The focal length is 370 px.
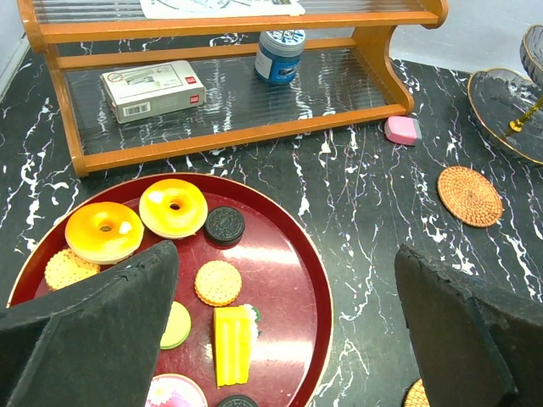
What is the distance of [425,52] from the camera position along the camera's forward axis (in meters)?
0.70

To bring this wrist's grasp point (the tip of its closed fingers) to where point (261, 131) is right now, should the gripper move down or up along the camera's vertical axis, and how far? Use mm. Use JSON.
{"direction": "up", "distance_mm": 117}

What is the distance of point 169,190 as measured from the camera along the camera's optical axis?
1.325ft

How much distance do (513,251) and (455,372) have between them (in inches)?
19.92

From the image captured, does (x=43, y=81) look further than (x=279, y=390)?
Yes

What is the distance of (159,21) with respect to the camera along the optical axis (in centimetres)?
36.2

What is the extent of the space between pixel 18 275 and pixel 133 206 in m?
0.12

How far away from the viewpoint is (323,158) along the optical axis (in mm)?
522

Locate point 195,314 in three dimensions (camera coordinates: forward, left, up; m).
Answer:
(0.373, 0.076, -0.112)

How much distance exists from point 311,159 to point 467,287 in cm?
43.1

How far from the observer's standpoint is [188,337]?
36.2 centimetres

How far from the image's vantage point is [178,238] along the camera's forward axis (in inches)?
15.46

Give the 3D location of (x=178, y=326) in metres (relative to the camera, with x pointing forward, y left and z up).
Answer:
(0.356, 0.089, -0.119)

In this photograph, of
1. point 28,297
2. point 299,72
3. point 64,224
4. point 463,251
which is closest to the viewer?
point 28,297

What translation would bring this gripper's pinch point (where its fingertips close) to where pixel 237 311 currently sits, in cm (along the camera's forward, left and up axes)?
(19.3, 3.7, -8.2)

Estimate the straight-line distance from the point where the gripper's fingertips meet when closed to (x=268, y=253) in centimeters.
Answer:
27.6

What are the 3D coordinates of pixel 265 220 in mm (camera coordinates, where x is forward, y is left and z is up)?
(444, 7, -21)

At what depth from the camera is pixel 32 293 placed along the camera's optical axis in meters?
0.35

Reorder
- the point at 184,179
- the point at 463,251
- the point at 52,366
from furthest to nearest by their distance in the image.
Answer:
the point at 463,251
the point at 184,179
the point at 52,366

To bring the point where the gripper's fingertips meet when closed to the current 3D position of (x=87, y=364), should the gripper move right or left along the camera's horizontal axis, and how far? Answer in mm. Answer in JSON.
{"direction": "left", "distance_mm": 46}

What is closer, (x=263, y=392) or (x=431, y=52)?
(x=263, y=392)

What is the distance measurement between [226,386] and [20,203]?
0.29 m

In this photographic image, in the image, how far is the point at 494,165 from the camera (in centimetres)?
58.9

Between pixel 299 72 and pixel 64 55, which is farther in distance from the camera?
pixel 299 72

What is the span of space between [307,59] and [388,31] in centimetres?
13.8

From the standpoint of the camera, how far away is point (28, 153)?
1.432 ft

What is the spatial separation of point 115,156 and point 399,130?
15.78 inches
